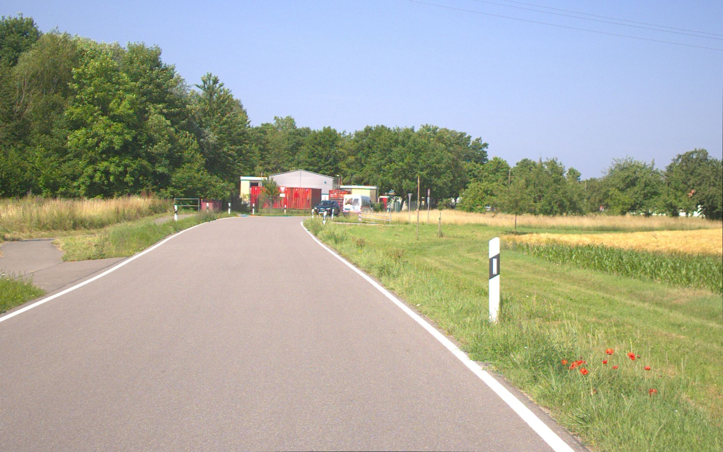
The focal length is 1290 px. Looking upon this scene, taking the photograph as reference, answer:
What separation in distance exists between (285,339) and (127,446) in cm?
643

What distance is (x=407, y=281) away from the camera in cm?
2321

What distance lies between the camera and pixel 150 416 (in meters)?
9.19

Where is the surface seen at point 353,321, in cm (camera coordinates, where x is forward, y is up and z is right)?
(1692, -130, -7)

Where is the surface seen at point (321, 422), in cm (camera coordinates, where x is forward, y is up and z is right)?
(917, -141, -27)

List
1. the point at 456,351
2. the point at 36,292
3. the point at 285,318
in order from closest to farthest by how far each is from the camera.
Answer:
the point at 456,351
the point at 285,318
the point at 36,292

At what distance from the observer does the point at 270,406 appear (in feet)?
32.1

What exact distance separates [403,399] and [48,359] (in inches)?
169

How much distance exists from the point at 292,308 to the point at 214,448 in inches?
421

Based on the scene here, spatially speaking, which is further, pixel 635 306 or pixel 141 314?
pixel 635 306

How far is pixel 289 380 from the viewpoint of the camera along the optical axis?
36.6ft

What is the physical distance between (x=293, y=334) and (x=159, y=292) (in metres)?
6.91

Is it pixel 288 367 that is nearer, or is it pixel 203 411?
pixel 203 411

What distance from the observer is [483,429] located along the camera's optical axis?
8783mm

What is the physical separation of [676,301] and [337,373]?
20.1 meters

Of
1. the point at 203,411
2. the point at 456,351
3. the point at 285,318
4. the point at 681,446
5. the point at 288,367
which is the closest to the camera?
the point at 681,446

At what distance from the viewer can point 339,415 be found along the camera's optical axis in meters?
9.37

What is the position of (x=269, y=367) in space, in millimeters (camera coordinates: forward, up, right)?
(12070, -1354, -834)

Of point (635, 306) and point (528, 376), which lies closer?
point (528, 376)

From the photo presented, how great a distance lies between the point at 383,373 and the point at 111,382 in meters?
2.43

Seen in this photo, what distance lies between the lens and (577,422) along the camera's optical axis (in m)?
8.85

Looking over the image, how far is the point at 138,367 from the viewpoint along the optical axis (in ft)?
39.4

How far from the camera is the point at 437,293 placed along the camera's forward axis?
19701mm
